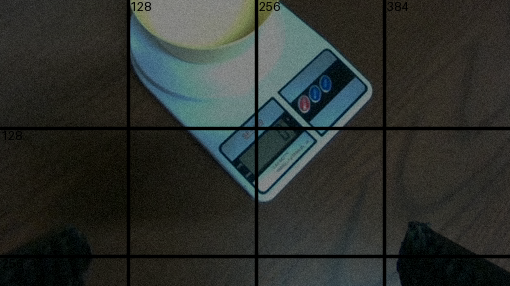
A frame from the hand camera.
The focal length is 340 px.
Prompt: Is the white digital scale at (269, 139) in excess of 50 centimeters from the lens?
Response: no

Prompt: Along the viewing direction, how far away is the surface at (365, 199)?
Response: around 29 centimeters

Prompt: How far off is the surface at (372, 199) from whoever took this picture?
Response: around 29 centimeters

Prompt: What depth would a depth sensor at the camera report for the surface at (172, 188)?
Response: around 29 centimeters

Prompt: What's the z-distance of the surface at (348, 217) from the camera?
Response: around 29 centimeters

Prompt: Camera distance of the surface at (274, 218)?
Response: around 29 centimeters

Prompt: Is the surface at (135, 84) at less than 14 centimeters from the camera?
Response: no

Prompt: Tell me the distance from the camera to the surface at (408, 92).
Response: around 33 centimeters

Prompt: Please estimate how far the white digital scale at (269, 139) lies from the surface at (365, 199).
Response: around 10 centimeters

